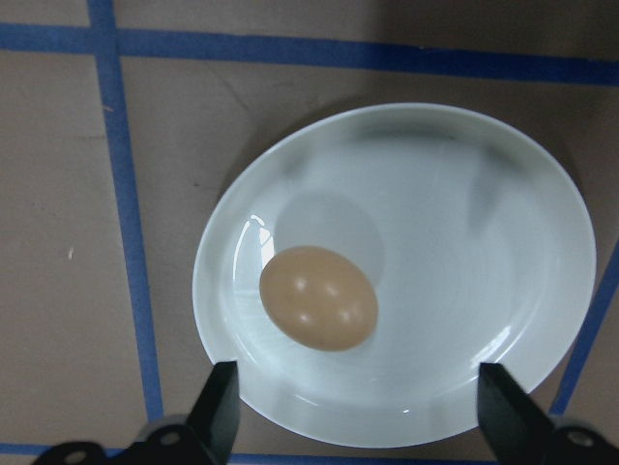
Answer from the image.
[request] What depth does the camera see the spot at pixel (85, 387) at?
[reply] roughly 25.5 centimeters
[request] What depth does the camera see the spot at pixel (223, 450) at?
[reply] roughly 12.5 centimeters
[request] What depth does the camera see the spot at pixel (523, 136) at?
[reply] roughly 17.3 centimeters
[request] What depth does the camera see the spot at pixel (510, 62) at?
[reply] roughly 18.0 centimeters
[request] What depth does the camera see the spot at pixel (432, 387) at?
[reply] roughly 25.0 centimeters
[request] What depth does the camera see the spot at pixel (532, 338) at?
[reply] roughly 23.0 centimeters
